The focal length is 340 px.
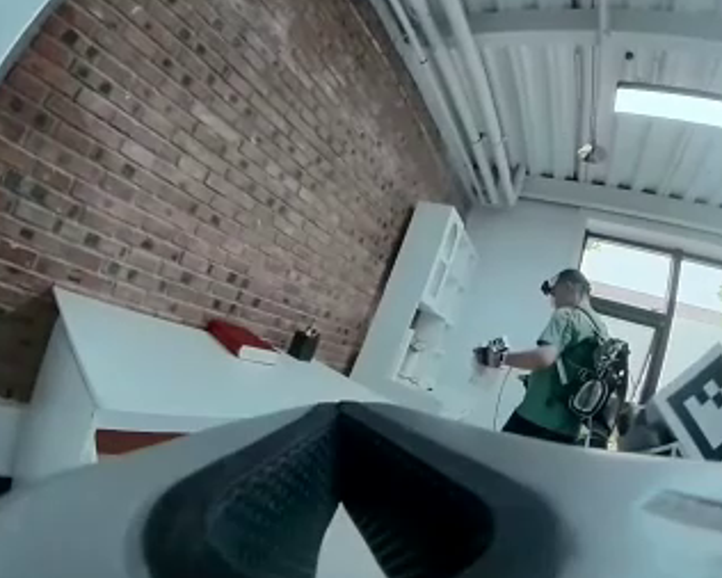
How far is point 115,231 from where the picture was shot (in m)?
0.906

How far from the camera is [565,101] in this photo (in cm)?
214.6

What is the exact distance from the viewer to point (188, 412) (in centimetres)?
62.0

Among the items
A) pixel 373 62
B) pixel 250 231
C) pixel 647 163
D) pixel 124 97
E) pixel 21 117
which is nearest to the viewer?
pixel 21 117

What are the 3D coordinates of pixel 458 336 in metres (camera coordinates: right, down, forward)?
(0.926, 0.466, 3.294)

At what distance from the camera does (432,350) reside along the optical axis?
9.555ft

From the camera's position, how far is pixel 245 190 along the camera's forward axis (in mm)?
1269

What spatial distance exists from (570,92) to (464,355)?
2371 mm

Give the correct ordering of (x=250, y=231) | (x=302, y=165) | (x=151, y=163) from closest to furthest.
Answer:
(x=151, y=163), (x=250, y=231), (x=302, y=165)

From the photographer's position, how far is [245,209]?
129.5 centimetres

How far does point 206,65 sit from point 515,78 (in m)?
2.156

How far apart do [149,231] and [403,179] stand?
5.522 ft

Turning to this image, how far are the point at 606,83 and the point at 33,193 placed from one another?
2934 millimetres

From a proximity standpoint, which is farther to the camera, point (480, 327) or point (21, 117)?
point (480, 327)

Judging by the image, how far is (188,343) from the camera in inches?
40.73

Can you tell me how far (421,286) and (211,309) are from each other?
1.338m

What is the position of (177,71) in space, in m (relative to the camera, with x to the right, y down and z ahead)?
(-0.585, -0.688, 0.879)

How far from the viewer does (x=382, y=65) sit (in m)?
1.718

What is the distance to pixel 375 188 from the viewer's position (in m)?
2.009

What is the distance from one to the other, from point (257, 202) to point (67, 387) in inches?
37.77

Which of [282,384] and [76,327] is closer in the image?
[76,327]

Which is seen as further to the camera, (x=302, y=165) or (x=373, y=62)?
(x=373, y=62)

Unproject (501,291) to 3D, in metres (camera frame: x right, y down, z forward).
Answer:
(1.343, 0.040, 3.236)
